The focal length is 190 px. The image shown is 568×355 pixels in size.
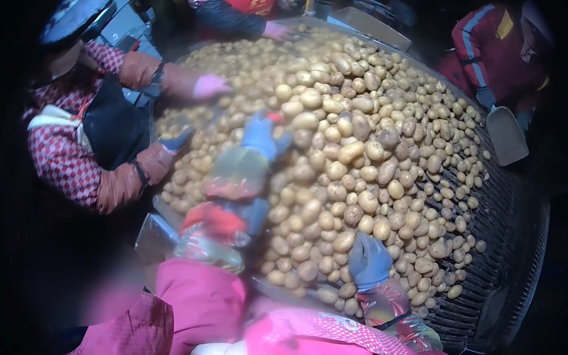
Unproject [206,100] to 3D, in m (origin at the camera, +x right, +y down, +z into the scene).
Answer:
(-0.276, -0.271, 0.608)

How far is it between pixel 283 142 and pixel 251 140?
0.226ft

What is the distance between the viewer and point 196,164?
1.756 ft

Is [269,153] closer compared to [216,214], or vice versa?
[216,214]

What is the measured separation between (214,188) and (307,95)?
11.92 inches

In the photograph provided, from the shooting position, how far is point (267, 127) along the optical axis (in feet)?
1.299

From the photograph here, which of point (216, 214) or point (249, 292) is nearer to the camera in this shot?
point (216, 214)

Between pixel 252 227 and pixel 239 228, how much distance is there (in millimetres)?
34

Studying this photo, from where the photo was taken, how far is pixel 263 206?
0.356m

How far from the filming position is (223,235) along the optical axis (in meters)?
0.288

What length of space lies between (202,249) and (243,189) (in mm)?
123

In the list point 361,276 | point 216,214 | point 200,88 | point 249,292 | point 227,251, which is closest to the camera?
point 227,251

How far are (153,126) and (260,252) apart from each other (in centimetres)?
61.5

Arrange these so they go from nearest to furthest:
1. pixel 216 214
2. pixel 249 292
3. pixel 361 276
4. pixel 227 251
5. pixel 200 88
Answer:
pixel 227 251 < pixel 216 214 < pixel 361 276 < pixel 249 292 < pixel 200 88

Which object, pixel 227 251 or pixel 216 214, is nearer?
pixel 227 251

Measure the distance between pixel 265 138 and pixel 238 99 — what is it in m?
0.258

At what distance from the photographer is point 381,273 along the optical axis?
13.78 inches

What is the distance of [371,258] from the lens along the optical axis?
1.130 ft

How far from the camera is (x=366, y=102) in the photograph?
486 millimetres

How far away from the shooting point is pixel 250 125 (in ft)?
1.344

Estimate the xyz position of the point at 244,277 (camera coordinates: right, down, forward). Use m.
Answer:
(-0.107, 0.262, 0.455)

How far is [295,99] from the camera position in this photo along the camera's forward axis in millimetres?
459

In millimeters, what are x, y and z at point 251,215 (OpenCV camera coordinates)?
(-58, 67, 341)
